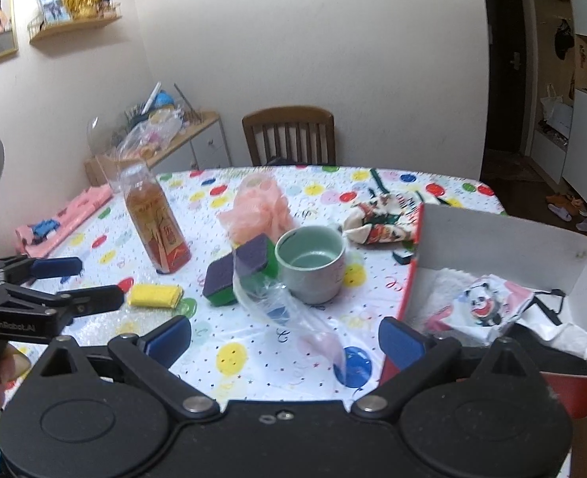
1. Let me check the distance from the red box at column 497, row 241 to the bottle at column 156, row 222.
~18.6 in.
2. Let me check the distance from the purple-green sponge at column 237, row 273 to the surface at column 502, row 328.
~11.3 in.
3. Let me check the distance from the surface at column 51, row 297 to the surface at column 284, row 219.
~14.1 in.
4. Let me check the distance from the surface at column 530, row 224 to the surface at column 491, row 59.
~106.6 in.
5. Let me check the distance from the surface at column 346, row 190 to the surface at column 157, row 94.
~43.9 in.
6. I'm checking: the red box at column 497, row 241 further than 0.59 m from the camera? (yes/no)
No.
